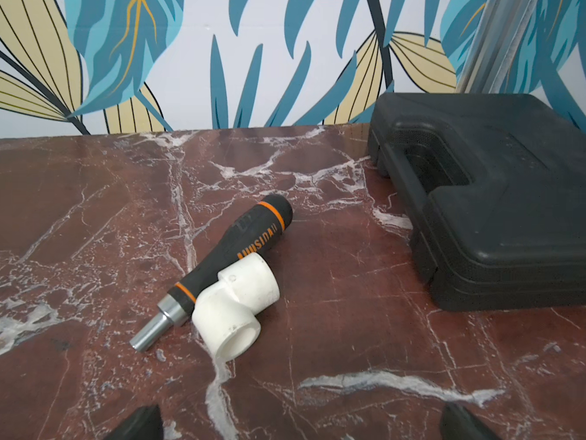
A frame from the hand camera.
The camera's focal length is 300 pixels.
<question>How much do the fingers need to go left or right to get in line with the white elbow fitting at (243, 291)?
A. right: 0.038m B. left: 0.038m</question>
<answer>B</answer>
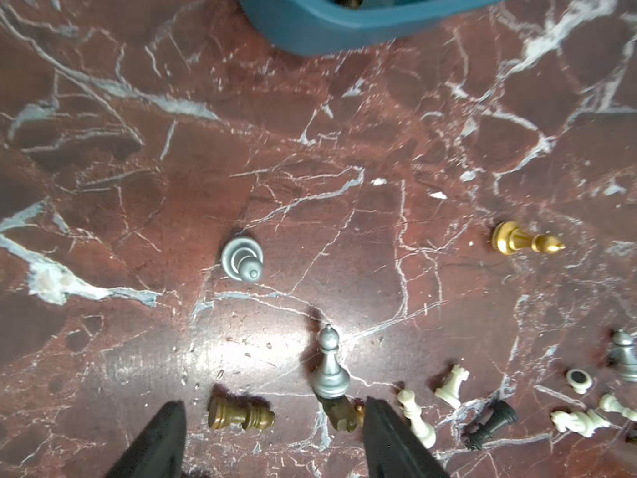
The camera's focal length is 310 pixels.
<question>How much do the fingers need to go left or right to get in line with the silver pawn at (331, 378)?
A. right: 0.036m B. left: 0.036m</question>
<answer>A</answer>
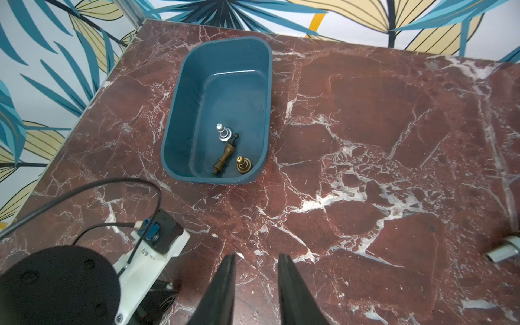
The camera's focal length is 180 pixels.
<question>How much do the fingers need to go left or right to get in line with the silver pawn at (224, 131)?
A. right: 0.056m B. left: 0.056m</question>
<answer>B</answer>
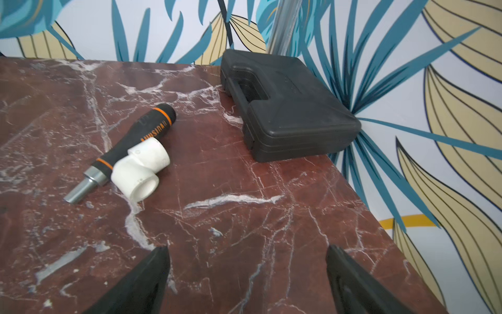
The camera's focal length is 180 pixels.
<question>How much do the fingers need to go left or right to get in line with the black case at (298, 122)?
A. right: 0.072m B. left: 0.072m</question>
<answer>A</answer>
